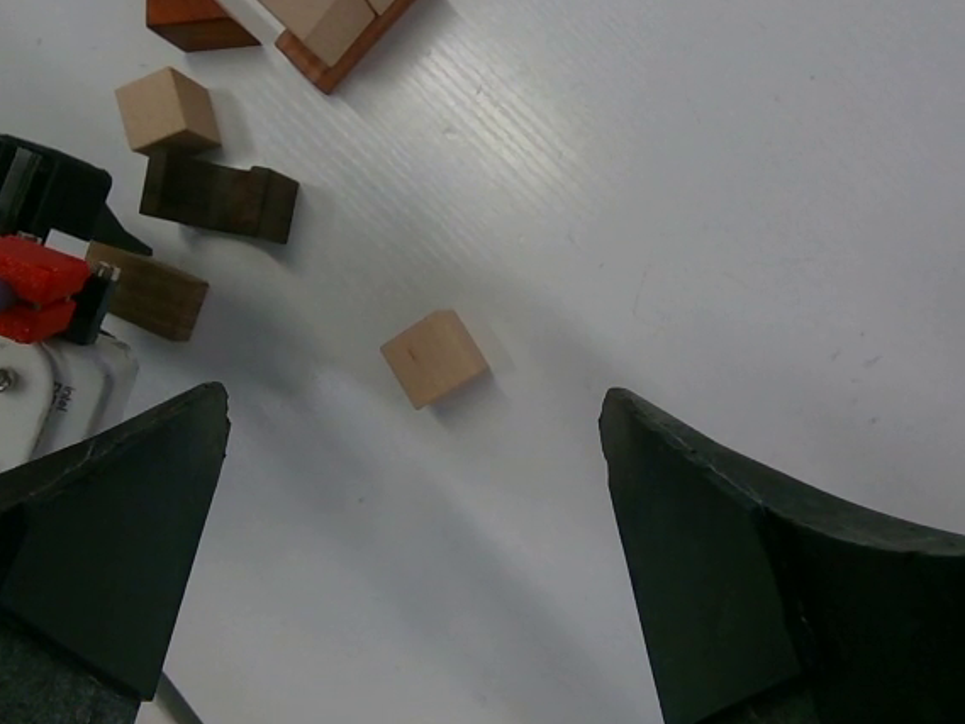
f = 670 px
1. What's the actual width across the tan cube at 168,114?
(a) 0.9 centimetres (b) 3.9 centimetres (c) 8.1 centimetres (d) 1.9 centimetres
b
